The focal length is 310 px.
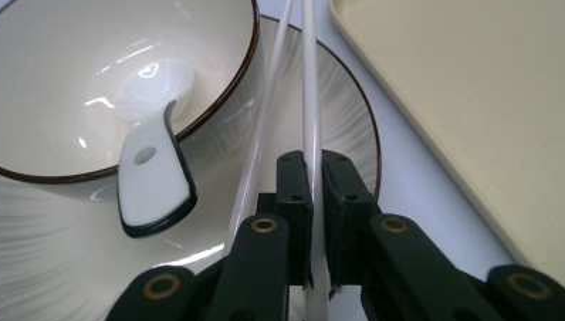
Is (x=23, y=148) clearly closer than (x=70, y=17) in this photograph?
Yes

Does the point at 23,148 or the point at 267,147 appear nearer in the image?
the point at 23,148

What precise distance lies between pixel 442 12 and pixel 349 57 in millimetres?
69

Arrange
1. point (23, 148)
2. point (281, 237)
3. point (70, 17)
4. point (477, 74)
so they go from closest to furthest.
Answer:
1. point (281, 237)
2. point (23, 148)
3. point (70, 17)
4. point (477, 74)

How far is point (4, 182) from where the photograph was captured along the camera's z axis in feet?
0.479

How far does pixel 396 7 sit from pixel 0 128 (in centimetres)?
22.0

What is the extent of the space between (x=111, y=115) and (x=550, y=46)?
24.5 centimetres

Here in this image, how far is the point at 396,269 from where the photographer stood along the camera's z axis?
0.058 meters

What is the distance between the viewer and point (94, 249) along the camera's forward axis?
14.7cm

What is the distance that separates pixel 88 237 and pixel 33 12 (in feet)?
0.342

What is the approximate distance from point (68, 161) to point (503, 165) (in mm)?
201

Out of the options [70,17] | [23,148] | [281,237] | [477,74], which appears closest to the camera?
[281,237]

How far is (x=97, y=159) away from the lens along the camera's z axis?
5.45 inches

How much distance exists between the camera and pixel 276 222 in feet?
0.234

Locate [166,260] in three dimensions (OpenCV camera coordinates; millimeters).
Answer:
(-53, 46, 142)

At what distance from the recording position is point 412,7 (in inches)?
7.91

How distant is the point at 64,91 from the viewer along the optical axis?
140 millimetres

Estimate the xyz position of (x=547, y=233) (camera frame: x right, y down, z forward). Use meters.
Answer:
(0.117, 0.032, 0.136)

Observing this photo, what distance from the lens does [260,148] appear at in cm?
15.5

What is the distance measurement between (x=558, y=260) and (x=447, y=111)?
3.24 inches

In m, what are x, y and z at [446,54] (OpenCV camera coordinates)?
(0.097, -0.063, 0.182)

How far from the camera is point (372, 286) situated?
0.072 meters
